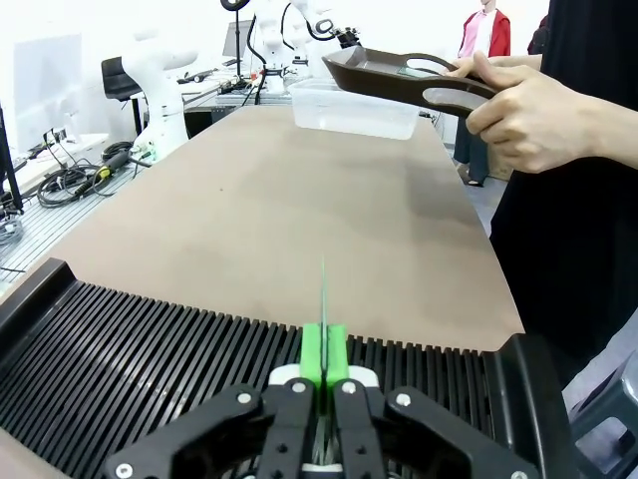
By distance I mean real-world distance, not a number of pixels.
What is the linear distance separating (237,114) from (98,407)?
945 mm

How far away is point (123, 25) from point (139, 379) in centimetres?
375.8

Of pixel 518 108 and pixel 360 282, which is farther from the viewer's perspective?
pixel 360 282

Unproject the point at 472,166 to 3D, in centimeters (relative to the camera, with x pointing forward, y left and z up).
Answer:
(270.2, -125.5, 69.6)

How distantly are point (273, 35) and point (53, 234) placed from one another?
1660 millimetres

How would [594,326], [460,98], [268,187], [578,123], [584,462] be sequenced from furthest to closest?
[584,462] > [268,187] > [594,326] > [460,98] > [578,123]

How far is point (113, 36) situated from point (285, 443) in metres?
3.764

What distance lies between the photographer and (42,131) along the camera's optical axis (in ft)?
2.985

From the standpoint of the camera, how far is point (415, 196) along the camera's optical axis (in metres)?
0.548

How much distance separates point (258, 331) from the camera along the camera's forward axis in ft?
0.927

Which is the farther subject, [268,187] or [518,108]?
[268,187]

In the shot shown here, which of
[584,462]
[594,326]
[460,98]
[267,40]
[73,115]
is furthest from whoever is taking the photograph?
[267,40]

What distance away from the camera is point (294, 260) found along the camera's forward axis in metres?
0.398

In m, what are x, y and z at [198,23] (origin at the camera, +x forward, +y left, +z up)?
(2.884, 1.188, 2.241)

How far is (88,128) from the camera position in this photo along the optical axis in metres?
2.596

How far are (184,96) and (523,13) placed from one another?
10.149ft

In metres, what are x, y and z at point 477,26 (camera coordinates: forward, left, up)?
(2.118, -1.180, 1.678)

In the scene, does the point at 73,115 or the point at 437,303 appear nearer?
the point at 437,303

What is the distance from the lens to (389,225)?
469 mm

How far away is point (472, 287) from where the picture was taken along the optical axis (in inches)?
14.37

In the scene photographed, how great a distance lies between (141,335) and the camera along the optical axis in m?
0.268

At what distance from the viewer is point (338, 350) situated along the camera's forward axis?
133mm

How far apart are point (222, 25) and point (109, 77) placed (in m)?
1.188
